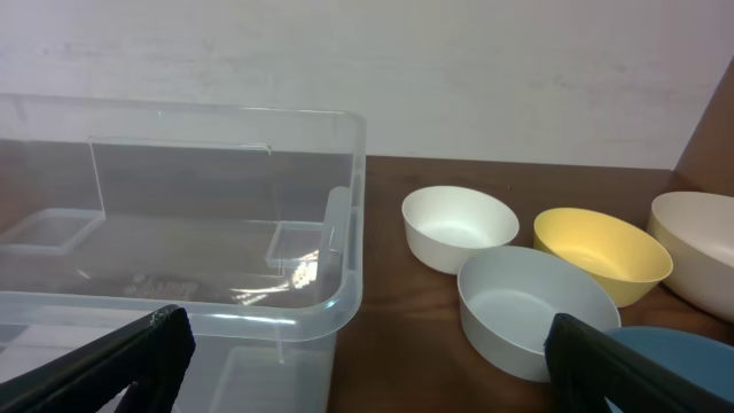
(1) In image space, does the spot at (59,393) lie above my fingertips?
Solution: no
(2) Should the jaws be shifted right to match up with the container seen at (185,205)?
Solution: no
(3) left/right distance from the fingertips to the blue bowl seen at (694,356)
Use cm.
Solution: right 20.2
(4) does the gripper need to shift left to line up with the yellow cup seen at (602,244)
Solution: no
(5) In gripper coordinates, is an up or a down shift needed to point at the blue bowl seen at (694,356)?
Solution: down
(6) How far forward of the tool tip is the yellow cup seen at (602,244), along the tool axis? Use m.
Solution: 0.267
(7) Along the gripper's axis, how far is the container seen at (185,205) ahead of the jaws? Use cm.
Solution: 29.2
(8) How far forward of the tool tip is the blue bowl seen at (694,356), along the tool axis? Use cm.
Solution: 9.7
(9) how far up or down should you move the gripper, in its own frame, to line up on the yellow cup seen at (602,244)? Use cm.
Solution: down 12.9
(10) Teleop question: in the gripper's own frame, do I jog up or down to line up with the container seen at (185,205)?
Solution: down
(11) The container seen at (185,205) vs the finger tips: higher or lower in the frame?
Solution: higher
